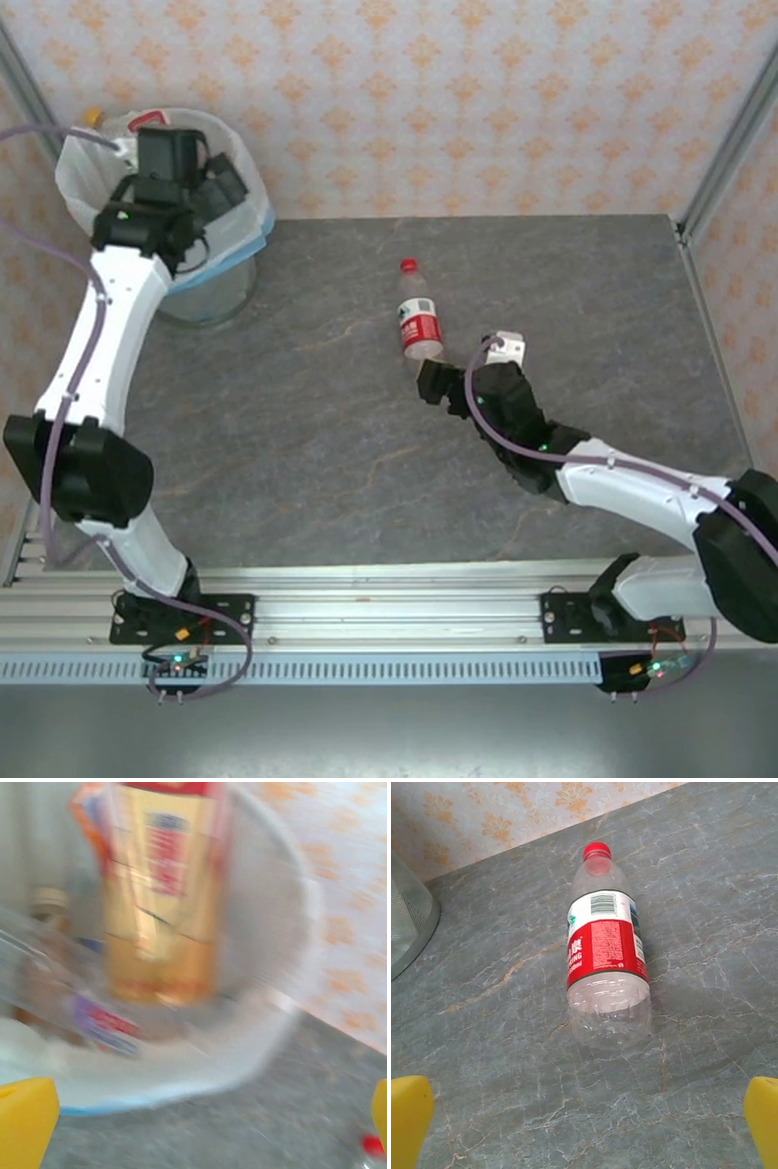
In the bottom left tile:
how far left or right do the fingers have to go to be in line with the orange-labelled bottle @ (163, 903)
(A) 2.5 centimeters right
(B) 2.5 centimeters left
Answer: (B)
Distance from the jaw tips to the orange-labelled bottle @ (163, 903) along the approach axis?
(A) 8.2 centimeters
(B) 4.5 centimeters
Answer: (A)
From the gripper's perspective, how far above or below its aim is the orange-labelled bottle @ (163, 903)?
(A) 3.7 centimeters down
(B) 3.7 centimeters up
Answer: (B)
